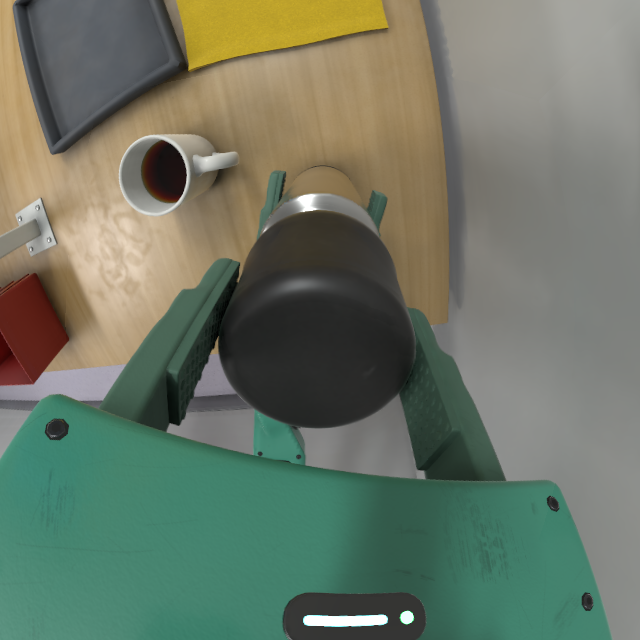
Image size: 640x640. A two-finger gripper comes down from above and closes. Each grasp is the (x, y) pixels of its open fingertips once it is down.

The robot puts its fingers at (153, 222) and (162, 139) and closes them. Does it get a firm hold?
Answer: No

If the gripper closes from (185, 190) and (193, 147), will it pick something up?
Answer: No

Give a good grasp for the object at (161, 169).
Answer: [[183, 206], [196, 129]]

